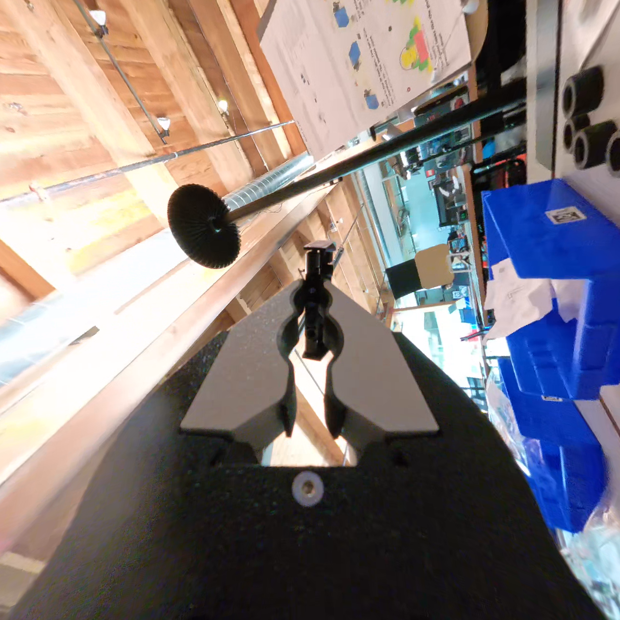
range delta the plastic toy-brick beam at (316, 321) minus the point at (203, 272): -232.0 centimetres
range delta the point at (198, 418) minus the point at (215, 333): -305.1 centimetres
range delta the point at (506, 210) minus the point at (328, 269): 25.2 centimetres
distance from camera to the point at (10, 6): 185.0 centimetres
